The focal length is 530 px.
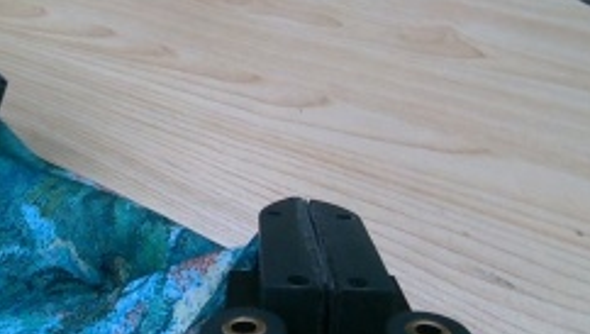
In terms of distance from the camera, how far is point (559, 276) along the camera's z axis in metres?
0.161

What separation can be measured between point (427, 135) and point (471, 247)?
0.176 feet

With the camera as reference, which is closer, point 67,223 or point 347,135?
point 67,223

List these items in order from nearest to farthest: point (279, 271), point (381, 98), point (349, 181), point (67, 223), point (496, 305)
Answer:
point (279, 271) < point (67, 223) < point (496, 305) < point (349, 181) < point (381, 98)

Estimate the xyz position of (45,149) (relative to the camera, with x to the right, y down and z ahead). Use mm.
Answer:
(-98, -7, 203)

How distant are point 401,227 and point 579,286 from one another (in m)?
0.054

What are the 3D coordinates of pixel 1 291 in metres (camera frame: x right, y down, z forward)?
(-0.073, 0.031, 0.125)

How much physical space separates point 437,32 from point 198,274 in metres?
0.202

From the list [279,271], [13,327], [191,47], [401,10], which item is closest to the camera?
[279,271]

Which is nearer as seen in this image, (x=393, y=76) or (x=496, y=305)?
(x=496, y=305)

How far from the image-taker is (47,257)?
0.128 m

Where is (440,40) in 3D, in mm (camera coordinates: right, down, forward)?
(67, -58, 256)

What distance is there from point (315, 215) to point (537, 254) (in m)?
0.093

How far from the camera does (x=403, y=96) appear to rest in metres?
0.225

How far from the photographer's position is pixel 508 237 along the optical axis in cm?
17.2

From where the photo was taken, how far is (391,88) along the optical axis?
0.229 m

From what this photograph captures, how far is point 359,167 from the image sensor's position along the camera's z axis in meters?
0.195

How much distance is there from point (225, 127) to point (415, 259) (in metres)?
0.091

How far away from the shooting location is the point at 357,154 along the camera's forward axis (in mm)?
200

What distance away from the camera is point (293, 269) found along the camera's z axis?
0.082 metres

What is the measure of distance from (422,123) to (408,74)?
0.107ft

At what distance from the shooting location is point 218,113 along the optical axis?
0.716ft

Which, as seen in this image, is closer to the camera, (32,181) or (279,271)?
(279,271)
